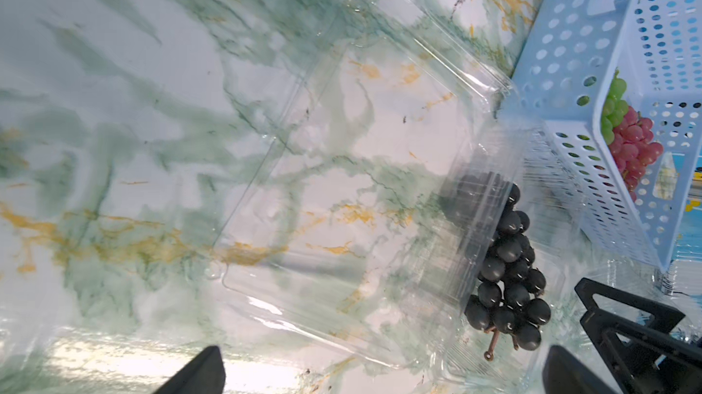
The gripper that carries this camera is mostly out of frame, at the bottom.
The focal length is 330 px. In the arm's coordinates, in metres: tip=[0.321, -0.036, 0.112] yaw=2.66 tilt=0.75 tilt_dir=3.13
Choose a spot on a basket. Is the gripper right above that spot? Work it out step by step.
Basket: at (626, 10)
Where the gripper would land: (253, 256)
Gap right in the picture ≈ 0.229 m
Gap up in the picture ≈ 0.136 m
Picture right, in the arm's axes = (cos(yaw), sin(yaw)) = (cos(2.66), sin(2.66)) = (-0.886, 0.463)
Picture up, in the arm's axes = (-sin(yaw), cos(yaw)) = (-0.463, -0.886)
Move = gap right × picture right + gap up × picture up = 0.229 × (-0.886, 0.463) + 0.136 × (-0.463, -0.886) = (-0.266, -0.014) m
Goal = tip + move = (0.321, -0.036) + (-0.266, -0.014) = (0.055, -0.050) m
Distance to move = √((-0.266)² + (-0.014)²) = 0.266 m
Lined up (within 0.02 m)? 0.266 ≥ 0.02, so no
